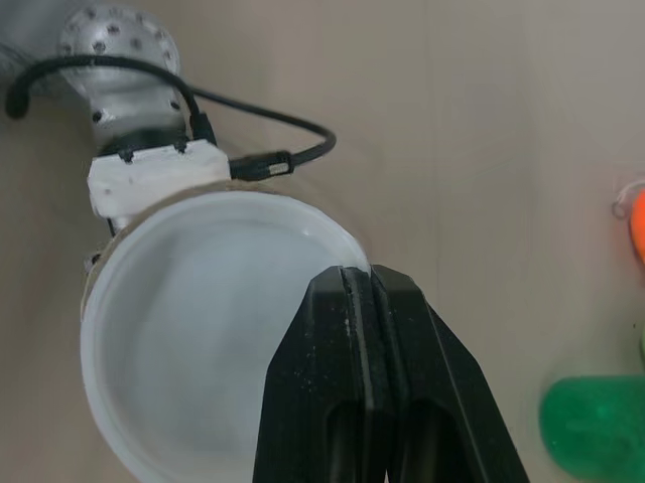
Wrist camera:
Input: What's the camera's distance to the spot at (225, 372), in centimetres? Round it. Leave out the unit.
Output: 10
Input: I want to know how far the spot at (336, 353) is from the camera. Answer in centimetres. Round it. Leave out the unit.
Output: 6
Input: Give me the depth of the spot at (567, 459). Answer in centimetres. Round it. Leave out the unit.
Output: 29
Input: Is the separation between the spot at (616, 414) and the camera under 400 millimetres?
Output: Yes
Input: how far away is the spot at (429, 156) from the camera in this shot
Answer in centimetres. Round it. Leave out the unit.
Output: 33
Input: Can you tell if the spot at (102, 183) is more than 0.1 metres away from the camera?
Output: Yes
